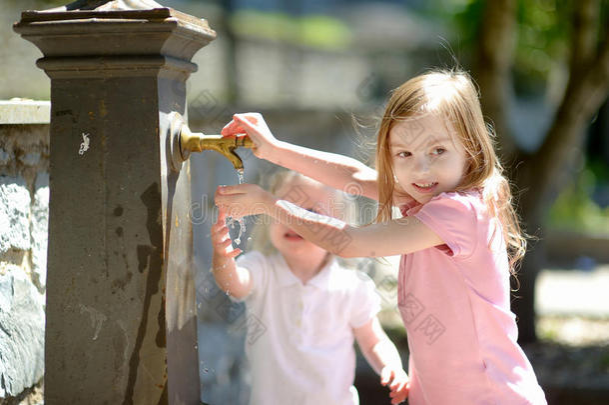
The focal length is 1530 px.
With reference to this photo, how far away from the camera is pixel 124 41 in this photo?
347 centimetres

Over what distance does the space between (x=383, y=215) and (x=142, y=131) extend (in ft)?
2.96

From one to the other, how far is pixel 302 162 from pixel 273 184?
1.05 meters

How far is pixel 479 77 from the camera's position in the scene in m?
10.1

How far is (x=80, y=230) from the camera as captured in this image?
142 inches

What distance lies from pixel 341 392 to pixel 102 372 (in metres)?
1.35

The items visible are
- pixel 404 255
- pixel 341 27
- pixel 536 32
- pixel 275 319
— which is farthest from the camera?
pixel 341 27

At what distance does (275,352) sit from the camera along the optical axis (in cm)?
483

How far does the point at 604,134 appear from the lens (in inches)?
1145

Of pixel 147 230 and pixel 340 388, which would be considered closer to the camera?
pixel 147 230

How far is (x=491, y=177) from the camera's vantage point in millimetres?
3967

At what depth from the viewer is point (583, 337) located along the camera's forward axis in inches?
448

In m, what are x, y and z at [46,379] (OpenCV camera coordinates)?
(-0.62, 0.43, 3.70)

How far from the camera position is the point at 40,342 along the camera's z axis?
4.60 metres

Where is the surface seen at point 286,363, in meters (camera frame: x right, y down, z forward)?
(-0.06, 0.50, 4.81)

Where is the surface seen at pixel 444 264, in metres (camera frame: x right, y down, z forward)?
(0.35, 0.16, 3.88)

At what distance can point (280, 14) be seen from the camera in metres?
20.9

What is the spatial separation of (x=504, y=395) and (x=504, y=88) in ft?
21.7

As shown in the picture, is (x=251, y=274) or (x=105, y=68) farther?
(x=251, y=274)

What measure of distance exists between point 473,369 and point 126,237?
912mm

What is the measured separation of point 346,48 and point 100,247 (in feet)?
62.9

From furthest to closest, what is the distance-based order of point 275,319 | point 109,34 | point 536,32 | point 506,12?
1. point 536,32
2. point 506,12
3. point 275,319
4. point 109,34

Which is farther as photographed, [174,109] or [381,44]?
[381,44]
